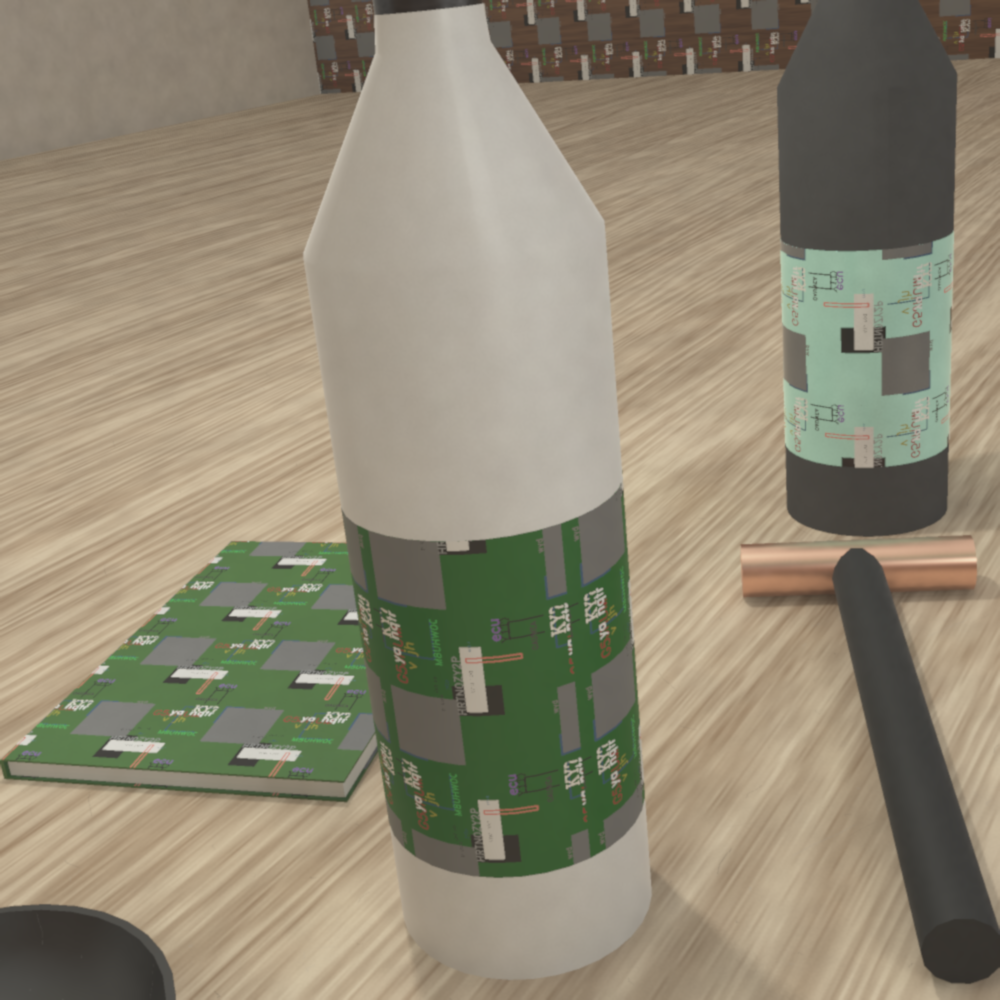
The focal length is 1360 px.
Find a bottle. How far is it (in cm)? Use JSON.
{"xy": [483, 504], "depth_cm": 38.0}
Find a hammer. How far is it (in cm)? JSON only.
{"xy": [900, 725], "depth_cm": 51.1}
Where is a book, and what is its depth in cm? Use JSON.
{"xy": [225, 688], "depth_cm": 62.4}
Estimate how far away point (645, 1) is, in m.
3.446
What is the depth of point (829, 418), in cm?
71.8
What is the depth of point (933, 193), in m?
0.673
